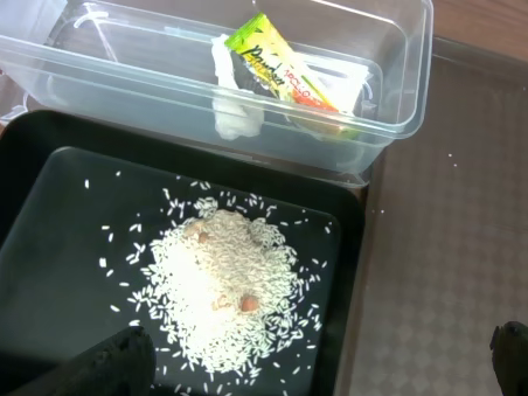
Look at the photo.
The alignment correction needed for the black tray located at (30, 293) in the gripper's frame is 21.0cm to the left and 10.2cm down.
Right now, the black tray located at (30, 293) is 27.6cm from the gripper tips.
